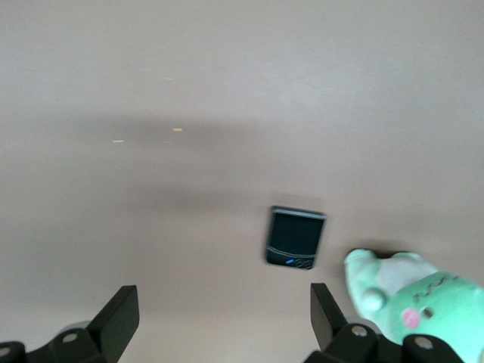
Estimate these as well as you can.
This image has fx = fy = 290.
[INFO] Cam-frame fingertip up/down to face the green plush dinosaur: down
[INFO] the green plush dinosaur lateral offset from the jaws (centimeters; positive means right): 17.3
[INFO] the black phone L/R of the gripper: right
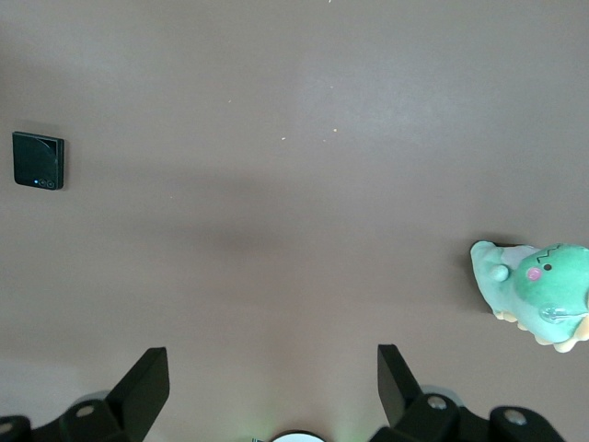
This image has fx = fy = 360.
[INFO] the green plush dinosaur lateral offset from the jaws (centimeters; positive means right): 30.5
